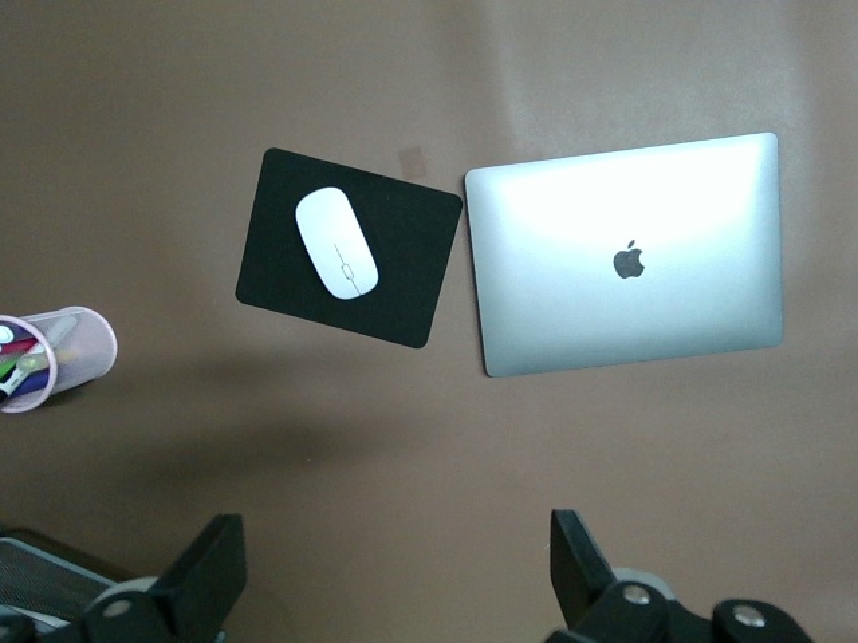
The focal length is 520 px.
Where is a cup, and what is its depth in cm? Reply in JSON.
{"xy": [75, 348], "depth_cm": 50.7}
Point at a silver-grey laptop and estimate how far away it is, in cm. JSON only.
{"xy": [633, 255], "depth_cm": 51.2}
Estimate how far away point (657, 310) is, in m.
0.520
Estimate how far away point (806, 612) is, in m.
0.572
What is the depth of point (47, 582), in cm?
55.7
